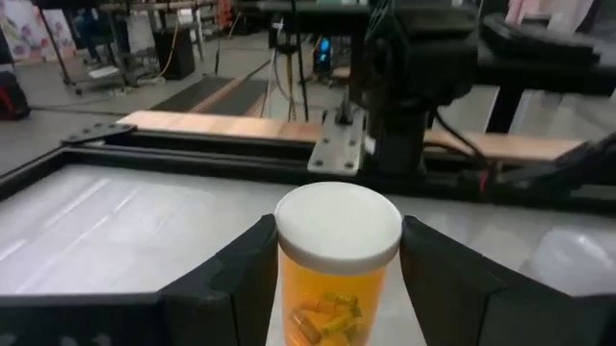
Q1. ok so the white cap at [336, 226] and the point at [105, 177], which one is further away from the camera in this shot
Answer in JSON.
A1. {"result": "point at [105, 177]"}

Q2. Quick one: depth of the point at [397, 113] (centimetres)? Round it. Answer in JSON.
A2. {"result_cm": 27}

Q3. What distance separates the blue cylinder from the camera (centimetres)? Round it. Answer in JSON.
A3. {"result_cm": null}

Q4. Point to an orange medicine bottle. Answer in JSON.
A4. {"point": [336, 287]}

